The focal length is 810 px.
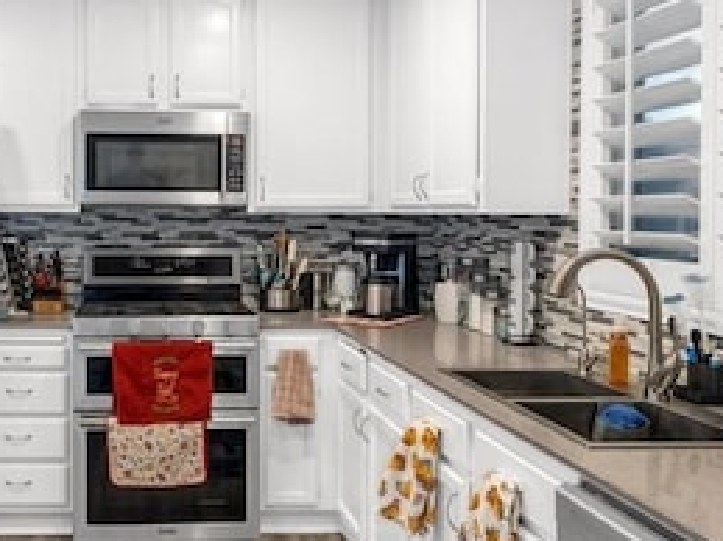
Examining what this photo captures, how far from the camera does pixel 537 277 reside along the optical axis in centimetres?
314

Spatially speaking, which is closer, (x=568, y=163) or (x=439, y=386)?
(x=439, y=386)

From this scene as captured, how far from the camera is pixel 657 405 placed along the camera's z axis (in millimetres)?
2188

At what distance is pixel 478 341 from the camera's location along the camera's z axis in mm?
3152

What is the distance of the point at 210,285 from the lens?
367 cm

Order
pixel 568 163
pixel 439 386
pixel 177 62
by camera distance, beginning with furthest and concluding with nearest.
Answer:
pixel 177 62
pixel 568 163
pixel 439 386

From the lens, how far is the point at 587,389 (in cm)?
254

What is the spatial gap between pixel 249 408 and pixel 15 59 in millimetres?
1830

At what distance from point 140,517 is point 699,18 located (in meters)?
2.53

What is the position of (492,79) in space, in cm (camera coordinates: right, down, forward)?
(41, -65, 286)

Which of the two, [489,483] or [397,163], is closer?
[489,483]

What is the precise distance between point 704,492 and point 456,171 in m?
1.69

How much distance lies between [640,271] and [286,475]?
179cm

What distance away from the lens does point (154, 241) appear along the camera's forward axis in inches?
149

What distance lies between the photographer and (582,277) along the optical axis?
2.82 m

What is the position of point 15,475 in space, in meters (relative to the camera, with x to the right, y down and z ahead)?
(-1.41, 0.85, 3.14)

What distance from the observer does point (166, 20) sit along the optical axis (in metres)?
3.49

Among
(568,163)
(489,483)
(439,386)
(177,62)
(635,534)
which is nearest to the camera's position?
(635,534)

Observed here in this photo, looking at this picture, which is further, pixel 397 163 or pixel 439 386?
pixel 397 163

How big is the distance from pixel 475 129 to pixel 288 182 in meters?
1.04

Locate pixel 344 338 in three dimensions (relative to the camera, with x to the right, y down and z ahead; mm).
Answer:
(-93, 264, 3302)

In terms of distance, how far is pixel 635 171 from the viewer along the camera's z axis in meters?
2.53

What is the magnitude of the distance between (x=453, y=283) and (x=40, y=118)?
1.93 metres
